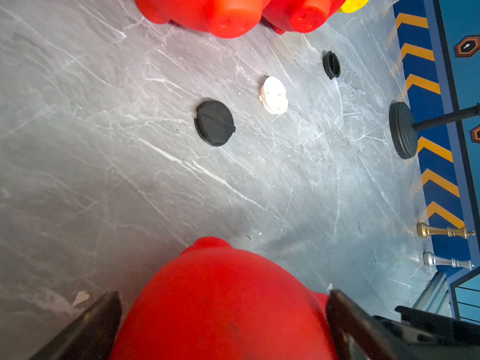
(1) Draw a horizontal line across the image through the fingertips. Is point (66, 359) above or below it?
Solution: Below
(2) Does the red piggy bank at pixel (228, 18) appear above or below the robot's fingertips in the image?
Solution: Above
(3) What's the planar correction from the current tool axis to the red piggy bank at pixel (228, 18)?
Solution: 0.2 cm right and 11.4 cm up
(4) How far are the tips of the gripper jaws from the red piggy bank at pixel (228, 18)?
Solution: Approx. 14.4 cm
